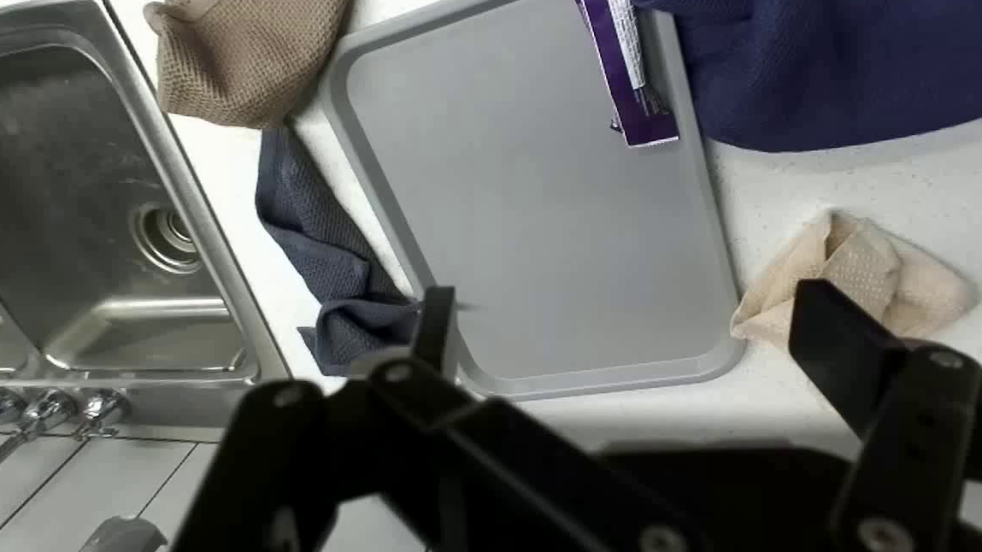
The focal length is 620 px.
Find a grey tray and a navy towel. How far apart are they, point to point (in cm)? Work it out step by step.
Grey tray: pixel (502, 193), depth: about 57.3 cm
Navy towel: pixel (853, 47), depth: about 43.4 cm
Difference in the image plane: about 26.1 cm
Depth difference = 57.3 - 43.4 = 13.9 cm
Distance = sqrt(difference in the image plane^2 + depth difference^2) = sqrt(26.1^2 + 13.9^2) = 29.6 cm
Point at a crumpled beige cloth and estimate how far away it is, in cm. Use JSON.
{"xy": [879, 271], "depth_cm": 49.6}
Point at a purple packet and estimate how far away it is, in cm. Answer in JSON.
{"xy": [625, 55], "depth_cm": 45.7}
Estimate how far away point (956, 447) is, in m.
0.084
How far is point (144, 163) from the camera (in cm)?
82.7
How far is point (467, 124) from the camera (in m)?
0.546
